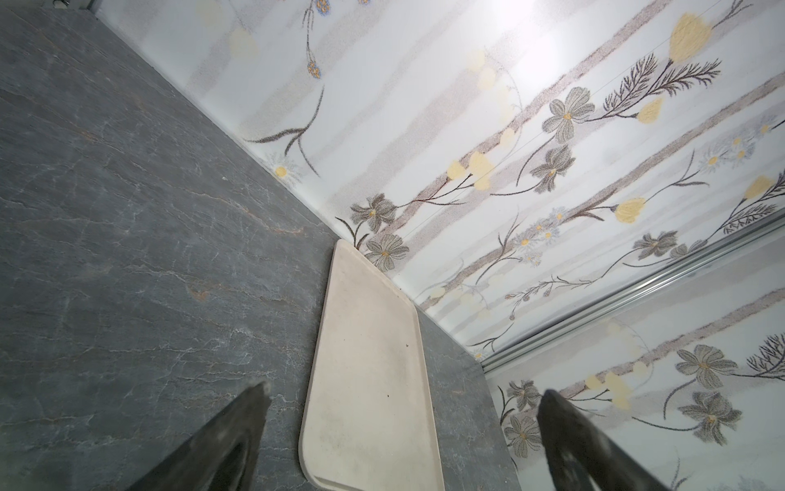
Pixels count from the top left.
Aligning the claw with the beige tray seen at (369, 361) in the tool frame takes 4.8 centimeters left and 26.9 centimeters down.
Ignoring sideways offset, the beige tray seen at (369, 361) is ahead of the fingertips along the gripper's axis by 25.3 centimeters.
